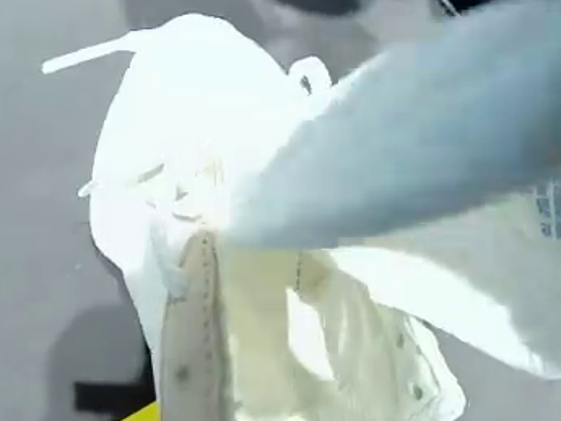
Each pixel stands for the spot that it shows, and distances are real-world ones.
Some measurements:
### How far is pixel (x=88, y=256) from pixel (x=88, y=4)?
About 0.213 m, straight-line.

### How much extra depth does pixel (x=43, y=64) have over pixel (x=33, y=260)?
It's 0.039 m deeper.

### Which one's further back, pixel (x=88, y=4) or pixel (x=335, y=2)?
It would be pixel (x=335, y=2).

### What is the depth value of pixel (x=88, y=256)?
Around 0.157 m.

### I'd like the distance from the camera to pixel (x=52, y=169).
About 0.165 m from the camera.

